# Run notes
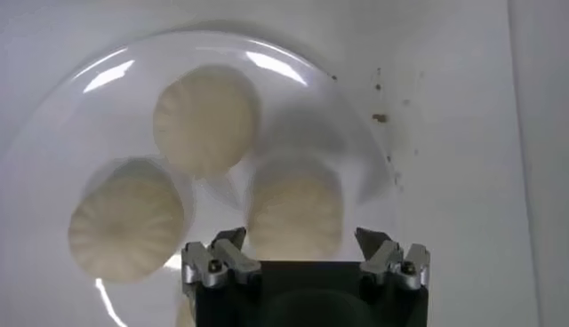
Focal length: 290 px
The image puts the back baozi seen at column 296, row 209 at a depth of 24.0cm.
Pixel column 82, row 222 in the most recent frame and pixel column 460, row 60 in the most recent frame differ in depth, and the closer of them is pixel column 82, row 222 in the most recent frame.
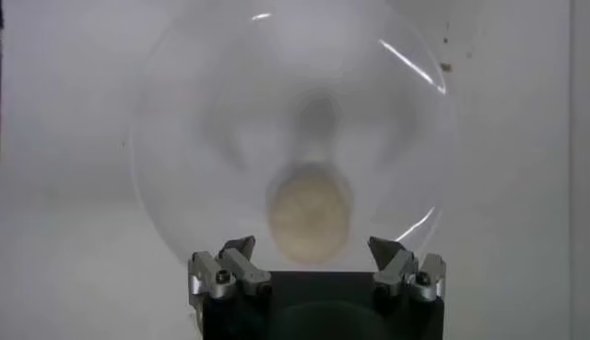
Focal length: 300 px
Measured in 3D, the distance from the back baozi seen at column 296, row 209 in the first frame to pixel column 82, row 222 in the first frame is 16.5cm.
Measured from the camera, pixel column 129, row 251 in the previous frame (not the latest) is 22.3cm away.
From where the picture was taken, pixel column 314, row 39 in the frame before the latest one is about 26.5cm away.
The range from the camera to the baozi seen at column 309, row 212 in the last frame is 30.9cm.
